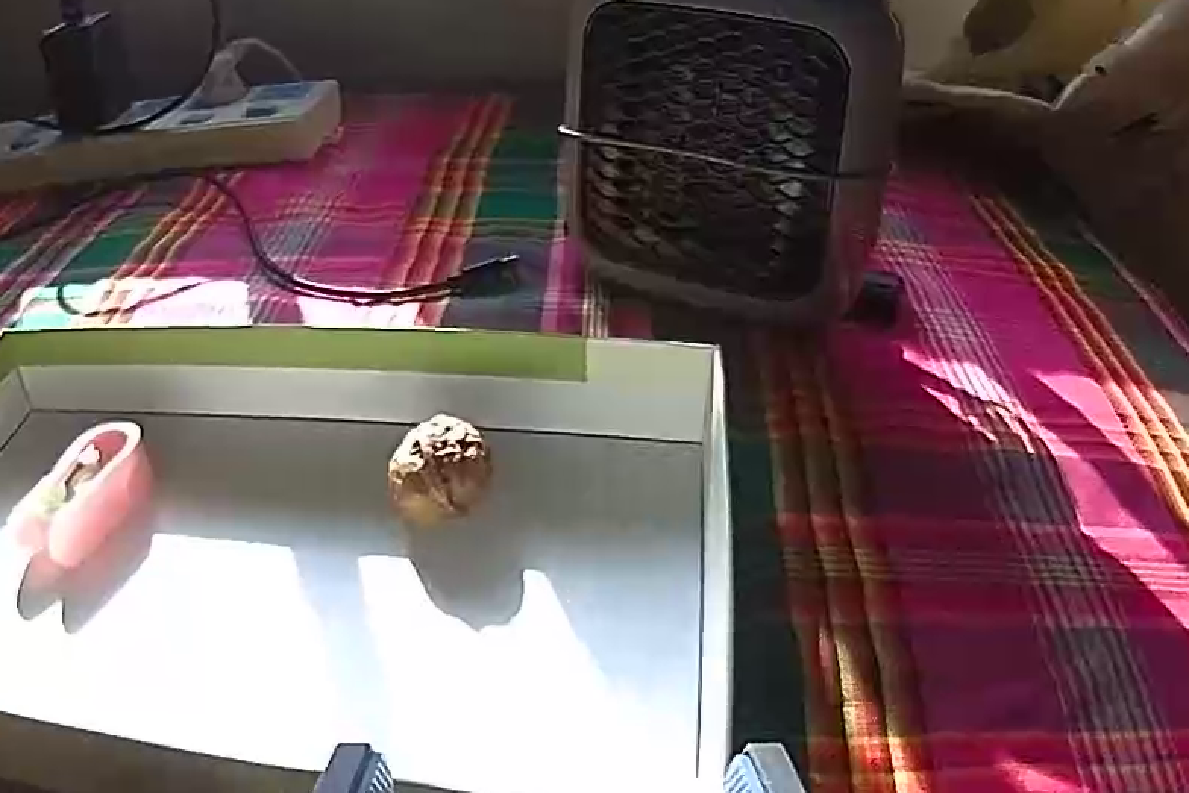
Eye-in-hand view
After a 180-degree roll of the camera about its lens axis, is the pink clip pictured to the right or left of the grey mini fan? Right
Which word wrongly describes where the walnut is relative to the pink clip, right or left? Left
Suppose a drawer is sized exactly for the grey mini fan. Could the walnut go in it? Yes
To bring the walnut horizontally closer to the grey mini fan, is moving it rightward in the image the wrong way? No
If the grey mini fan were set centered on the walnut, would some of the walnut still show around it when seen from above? No
